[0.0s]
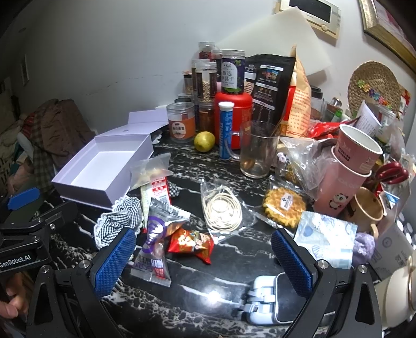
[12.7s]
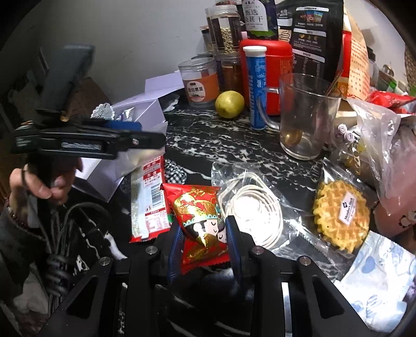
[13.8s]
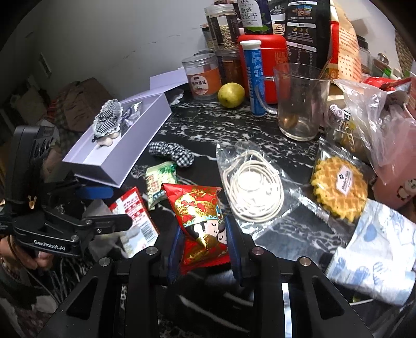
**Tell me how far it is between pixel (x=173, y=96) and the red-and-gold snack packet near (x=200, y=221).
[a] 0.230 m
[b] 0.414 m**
[b] 0.414 m

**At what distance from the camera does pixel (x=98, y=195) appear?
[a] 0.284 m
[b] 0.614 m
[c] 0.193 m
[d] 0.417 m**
[c] 0.193 m

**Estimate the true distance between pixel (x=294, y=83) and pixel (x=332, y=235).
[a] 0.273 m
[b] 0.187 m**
[b] 0.187 m

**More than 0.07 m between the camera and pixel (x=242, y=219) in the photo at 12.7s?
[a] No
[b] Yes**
[b] Yes

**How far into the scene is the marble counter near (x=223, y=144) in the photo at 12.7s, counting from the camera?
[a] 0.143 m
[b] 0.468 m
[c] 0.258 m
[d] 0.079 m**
[c] 0.258 m

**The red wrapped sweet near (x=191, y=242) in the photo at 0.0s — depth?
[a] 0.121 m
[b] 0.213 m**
[b] 0.213 m

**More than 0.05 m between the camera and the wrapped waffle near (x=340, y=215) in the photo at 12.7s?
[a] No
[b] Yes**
[b] Yes

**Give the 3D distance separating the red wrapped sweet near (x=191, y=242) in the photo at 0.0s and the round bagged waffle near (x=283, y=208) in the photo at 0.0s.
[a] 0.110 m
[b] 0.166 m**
[b] 0.166 m

